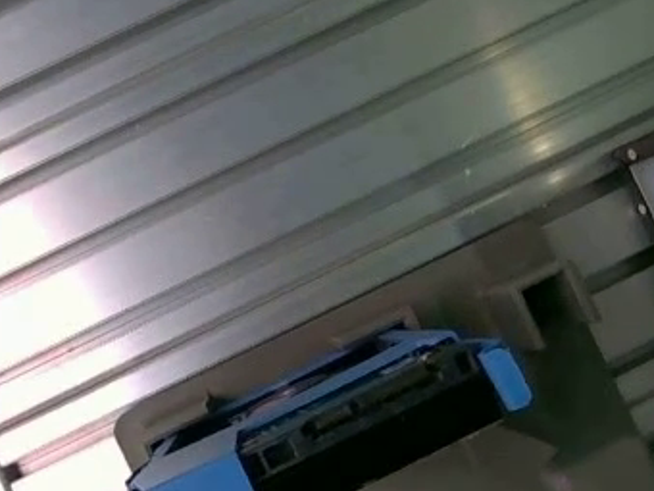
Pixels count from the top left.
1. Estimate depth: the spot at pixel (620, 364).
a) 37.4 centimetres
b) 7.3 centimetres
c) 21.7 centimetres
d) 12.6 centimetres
a)
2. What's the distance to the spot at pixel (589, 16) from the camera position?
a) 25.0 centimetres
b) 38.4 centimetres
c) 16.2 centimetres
b)
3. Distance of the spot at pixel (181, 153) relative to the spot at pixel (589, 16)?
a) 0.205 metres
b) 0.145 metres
a)
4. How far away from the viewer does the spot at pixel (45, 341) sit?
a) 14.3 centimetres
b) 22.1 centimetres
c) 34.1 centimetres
c)
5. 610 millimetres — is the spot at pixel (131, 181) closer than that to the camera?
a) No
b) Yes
b)
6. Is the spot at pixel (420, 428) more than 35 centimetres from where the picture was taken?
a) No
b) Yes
a)
